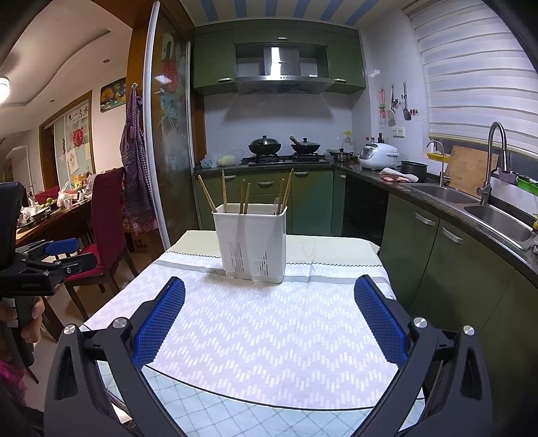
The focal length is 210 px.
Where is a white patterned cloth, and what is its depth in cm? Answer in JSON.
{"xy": [294, 343], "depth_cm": 28.3}
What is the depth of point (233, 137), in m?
2.163
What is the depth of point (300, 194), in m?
1.885
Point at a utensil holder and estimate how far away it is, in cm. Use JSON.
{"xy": [253, 238], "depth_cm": 39.8}
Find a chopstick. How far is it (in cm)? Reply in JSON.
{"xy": [225, 202], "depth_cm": 44.7}
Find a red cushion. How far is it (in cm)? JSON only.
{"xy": [100, 270], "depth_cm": 91.5}
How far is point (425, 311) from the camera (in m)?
0.654
